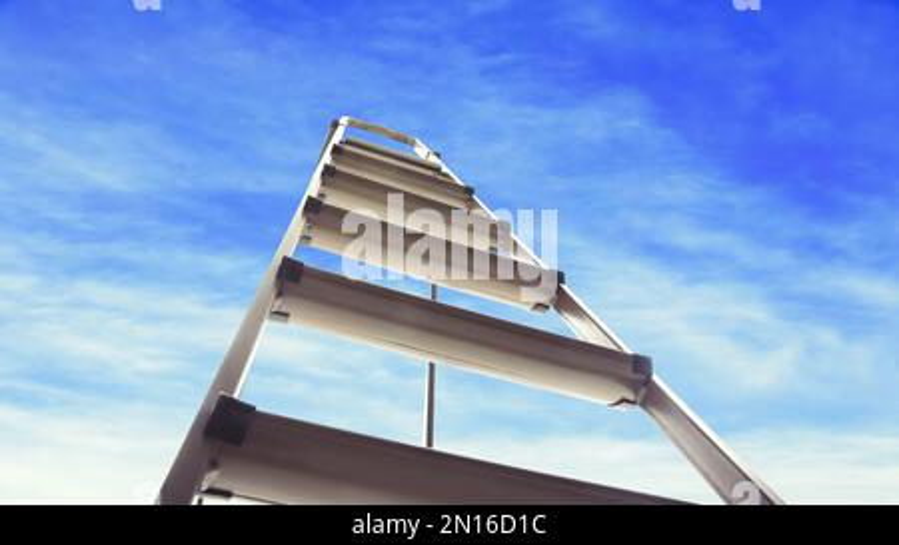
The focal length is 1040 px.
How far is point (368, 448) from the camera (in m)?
0.756
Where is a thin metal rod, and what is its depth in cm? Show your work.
Pixel: (430, 392)
Opposite edges: (428, 448), (434, 284)
Apparent size = √((434 − 428)² + (448 − 284)²) = 164 px
Real size ≈ 18.8 cm
Depth = focal length × real size ÷ apparent size = 1040 × 18.8 ÷ 164 = 119.2 cm
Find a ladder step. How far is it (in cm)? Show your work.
Pixel: (368, 468)
Opposite edges: (216, 448), (672, 500)
Apparent size = √((672 − 216)² + (500 − 448)²) = 459 px
Real size ≈ 32.8 cm
Depth = focal length × real size ÷ apparent size = 1040 × 32.8 ÷ 459 = 74.3 cm
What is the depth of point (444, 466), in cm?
76.3
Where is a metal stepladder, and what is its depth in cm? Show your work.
Pixel: (434, 338)
Opposite edges: (242, 326), (776, 500)
Apparent size = √((776 − 242)² + (500 − 326)²) = 562 px
Real size ≈ 51.2 cm
Depth = focal length × real size ÷ apparent size = 1040 × 51.2 ÷ 562 = 94.7 cm
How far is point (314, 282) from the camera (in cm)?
94.4
